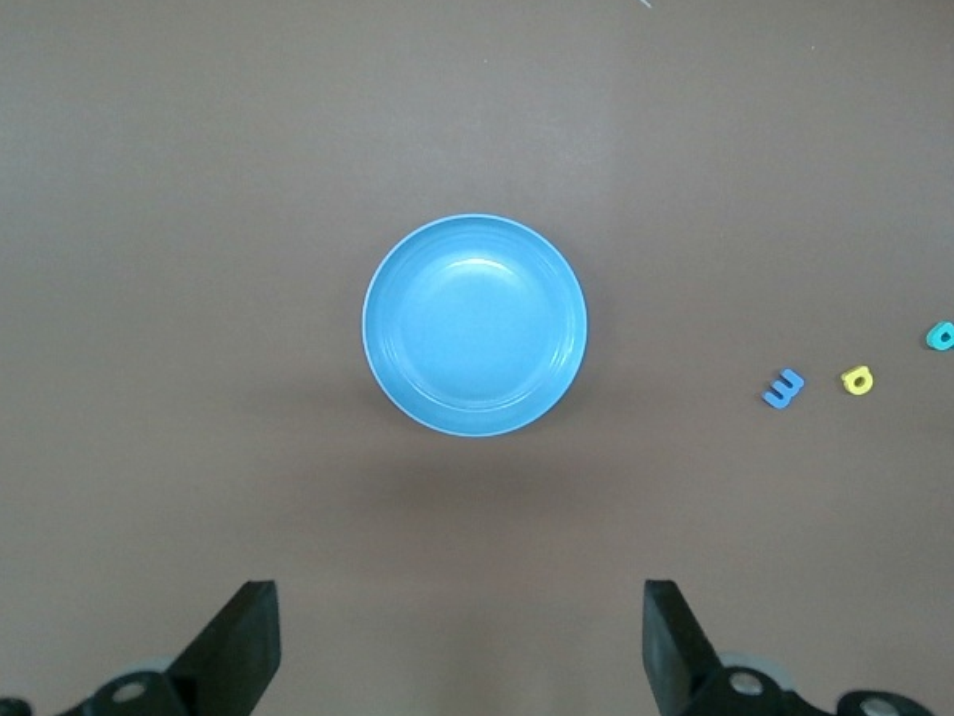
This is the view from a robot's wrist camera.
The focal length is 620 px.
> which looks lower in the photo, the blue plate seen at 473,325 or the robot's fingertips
The robot's fingertips.
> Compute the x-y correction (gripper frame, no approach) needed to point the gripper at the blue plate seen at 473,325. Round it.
Left by 2 cm / up by 6 cm.
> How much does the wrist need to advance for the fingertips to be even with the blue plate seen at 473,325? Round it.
41 cm.
